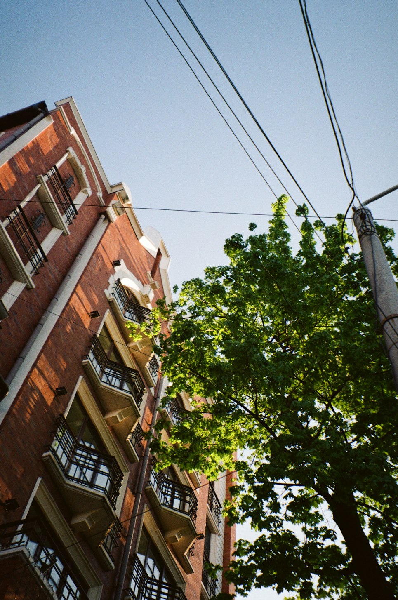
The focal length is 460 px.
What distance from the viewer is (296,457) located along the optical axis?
828cm

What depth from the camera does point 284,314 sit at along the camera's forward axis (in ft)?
40.3

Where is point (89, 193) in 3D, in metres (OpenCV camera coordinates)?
(-4.14, -4.01, 17.44)

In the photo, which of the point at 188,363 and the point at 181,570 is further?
the point at 181,570

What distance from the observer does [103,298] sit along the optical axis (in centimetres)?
1593

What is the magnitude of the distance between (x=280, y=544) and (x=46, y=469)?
5.47m

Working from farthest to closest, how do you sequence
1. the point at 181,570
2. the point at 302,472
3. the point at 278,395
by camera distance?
the point at 181,570 → the point at 278,395 → the point at 302,472

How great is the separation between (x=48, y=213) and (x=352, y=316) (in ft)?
31.1

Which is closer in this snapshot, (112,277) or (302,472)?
(302,472)

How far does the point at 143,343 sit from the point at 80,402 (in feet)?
14.0

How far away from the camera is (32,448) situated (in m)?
10.4

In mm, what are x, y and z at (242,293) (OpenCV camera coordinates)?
(1222, -186, 13045)

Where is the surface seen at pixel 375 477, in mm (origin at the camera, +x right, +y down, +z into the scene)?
(2990, 2996, 7824)

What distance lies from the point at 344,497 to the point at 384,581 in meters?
1.43

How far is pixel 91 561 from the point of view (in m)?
11.2

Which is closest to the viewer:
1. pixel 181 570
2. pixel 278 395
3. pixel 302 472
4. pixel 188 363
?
pixel 302 472

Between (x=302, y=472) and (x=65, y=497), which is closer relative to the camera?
(x=302, y=472)

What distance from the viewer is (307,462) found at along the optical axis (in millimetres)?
8298

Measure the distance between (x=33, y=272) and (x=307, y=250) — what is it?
790 centimetres

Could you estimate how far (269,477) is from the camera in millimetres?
8777

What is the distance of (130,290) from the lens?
18471 millimetres

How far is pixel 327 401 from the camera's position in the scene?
10.5m

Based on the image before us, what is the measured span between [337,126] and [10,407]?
8.83 meters
